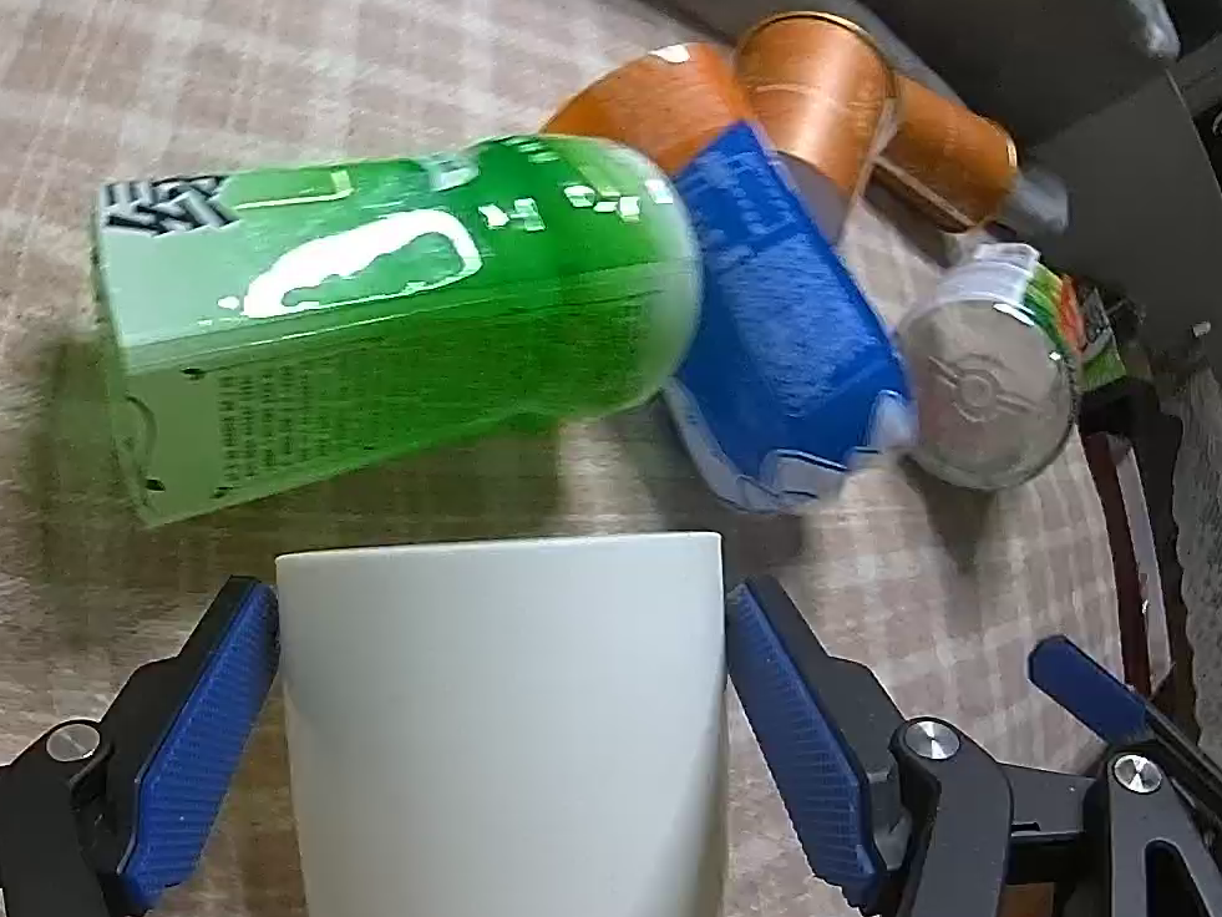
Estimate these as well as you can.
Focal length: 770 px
**Question:** Suppose the white plastic cup is dragged straight away from the green bottle seen at <300, 325>. Which way does it move in the camera's view, right or left? Answer in JSON.
**Answer:** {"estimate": "right"}

**Question:** If we want the white plastic cup and the green bottle seen at <300, 325> less likely to touch, which way should the green bottle seen at <300, 325> be nudged sideways in the picture, left or right? Answer in JSON.
**Answer:** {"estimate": "left"}

